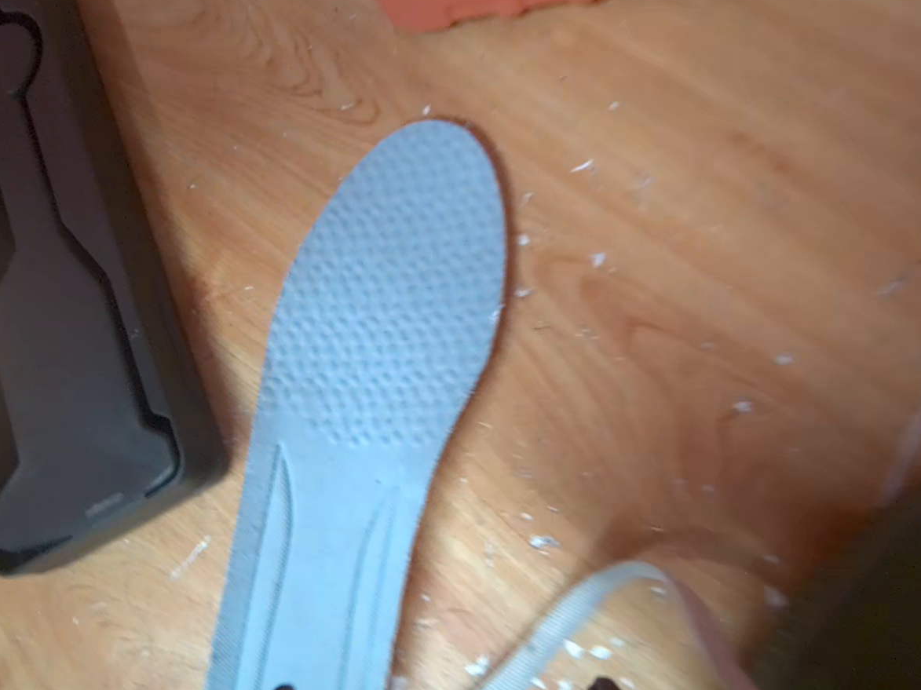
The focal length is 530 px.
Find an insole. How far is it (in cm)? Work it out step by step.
Pixel: (378, 360)
Edges: (246, 465), (423, 514)
Size in the image = √((423 - 246)² + (514 - 465)²) = 184 px
Real size ≈ 6.7 cm
Depth = focal length × real size / size in the image = 530 × 6.7 / 184 = 19.3 cm
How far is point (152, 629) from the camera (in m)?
0.204
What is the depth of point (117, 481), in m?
0.185
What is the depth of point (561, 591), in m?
0.172
